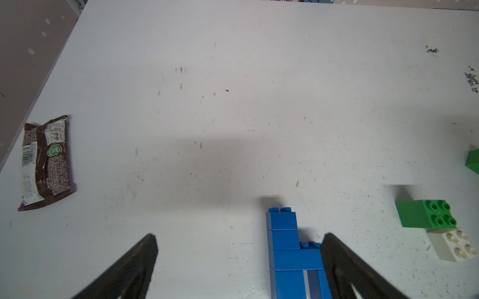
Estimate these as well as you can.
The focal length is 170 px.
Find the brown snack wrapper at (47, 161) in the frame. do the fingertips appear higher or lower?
Lower.
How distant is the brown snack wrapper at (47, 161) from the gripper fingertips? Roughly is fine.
0.30 metres.
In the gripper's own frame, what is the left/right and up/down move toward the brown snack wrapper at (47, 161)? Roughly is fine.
Left: 0.27 metres, down: 0.04 metres.
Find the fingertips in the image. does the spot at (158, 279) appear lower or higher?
Lower.
